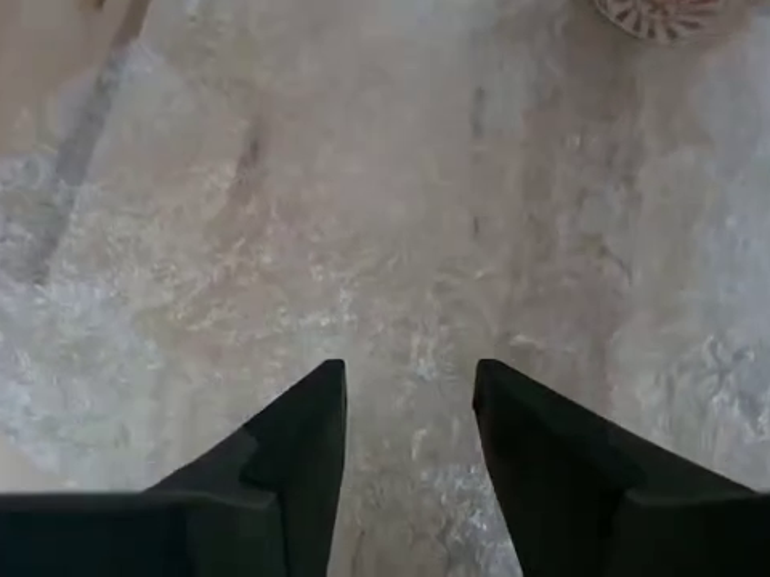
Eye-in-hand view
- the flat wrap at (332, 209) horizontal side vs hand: left
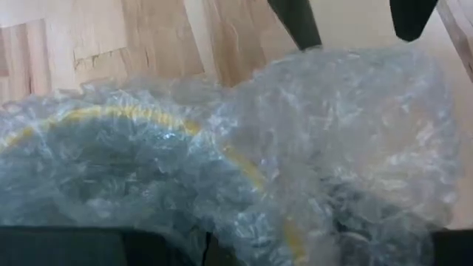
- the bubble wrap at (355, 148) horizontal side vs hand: right
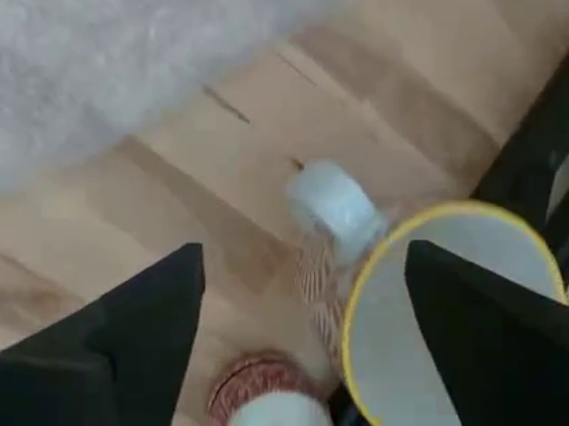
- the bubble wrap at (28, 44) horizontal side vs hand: left
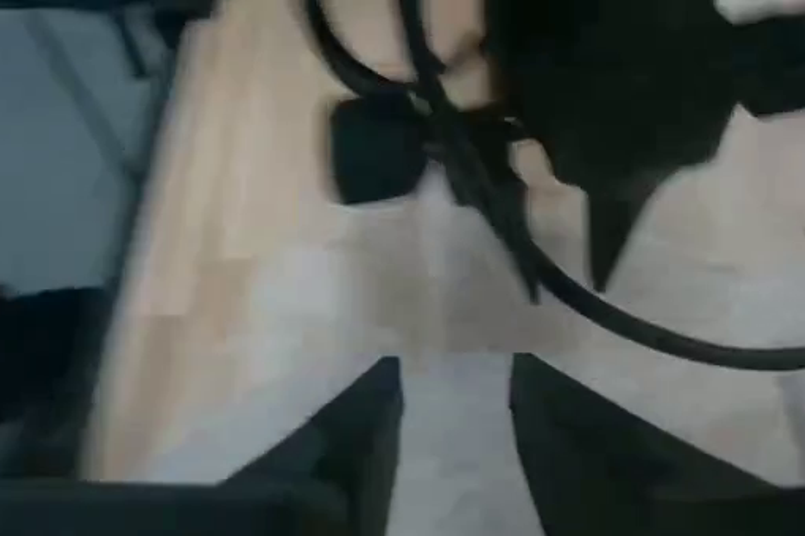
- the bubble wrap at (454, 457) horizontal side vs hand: right
